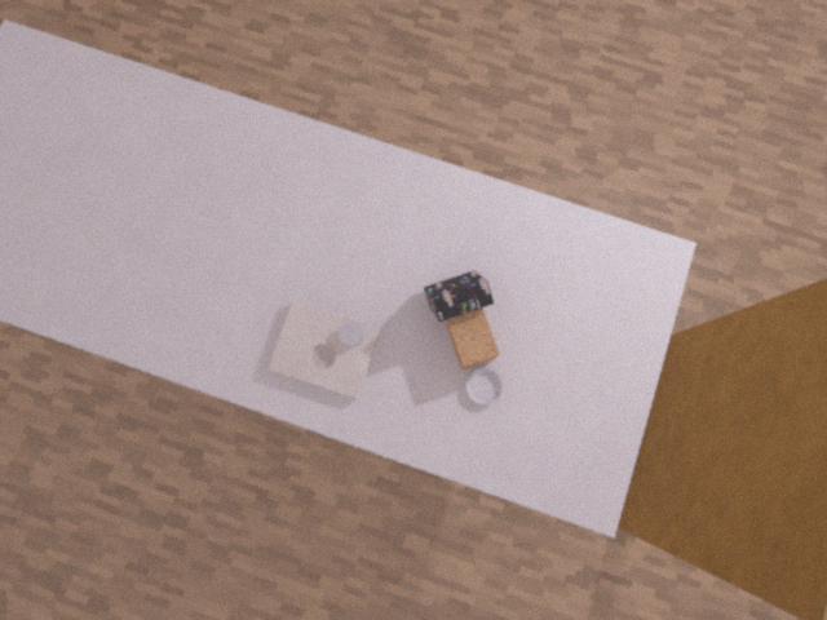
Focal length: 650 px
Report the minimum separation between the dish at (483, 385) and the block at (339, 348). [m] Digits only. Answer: 0.168
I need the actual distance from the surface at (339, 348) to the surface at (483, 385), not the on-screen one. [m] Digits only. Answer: 0.255
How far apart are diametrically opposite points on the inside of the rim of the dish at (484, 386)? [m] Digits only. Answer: 0.059
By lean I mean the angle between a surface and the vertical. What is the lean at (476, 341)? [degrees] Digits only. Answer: 90
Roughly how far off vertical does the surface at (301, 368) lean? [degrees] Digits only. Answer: 90
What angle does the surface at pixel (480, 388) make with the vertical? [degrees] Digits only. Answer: 89
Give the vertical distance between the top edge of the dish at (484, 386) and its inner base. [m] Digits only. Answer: 0.012
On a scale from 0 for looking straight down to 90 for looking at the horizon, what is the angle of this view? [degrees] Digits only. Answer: 10
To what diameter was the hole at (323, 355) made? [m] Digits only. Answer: 0.043
